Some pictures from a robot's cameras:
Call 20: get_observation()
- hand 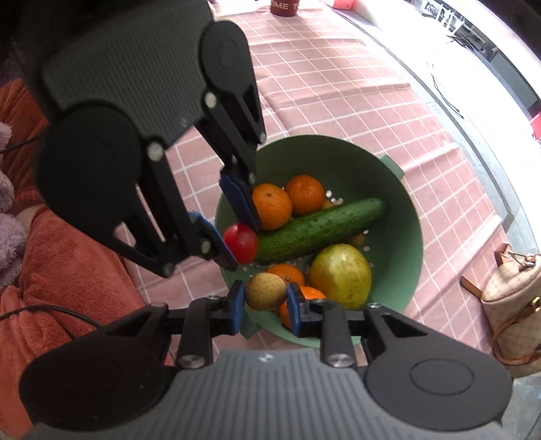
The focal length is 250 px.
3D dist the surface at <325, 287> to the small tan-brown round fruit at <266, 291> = 9.7 cm
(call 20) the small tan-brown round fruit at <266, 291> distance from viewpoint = 14.0 cm
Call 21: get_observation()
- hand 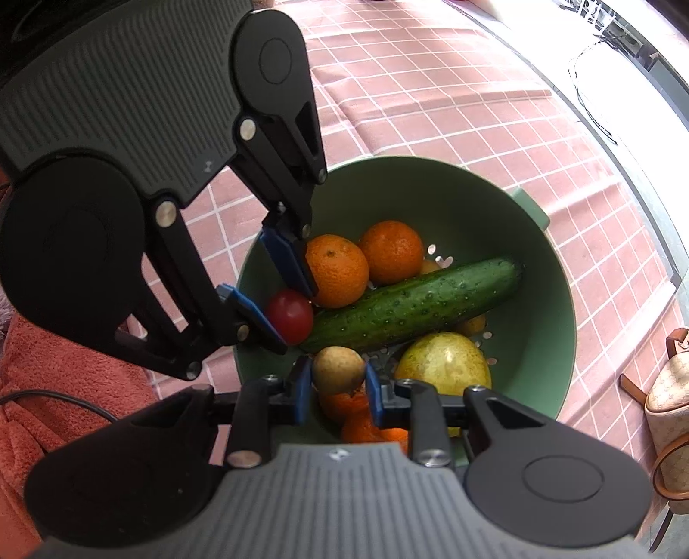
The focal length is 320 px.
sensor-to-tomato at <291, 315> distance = 16.4 cm
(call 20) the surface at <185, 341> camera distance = 6.6 cm
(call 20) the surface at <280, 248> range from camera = 24.2 cm
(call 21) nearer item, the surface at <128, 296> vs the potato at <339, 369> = the surface at <128, 296>
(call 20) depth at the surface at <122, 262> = 25.5 cm
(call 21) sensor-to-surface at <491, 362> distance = 21.6 cm
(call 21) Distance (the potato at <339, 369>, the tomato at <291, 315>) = 4.1 cm
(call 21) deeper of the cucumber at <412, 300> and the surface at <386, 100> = the surface at <386, 100>
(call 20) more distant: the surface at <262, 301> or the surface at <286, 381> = the surface at <262, 301>
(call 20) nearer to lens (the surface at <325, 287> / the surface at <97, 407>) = the surface at <97, 407>
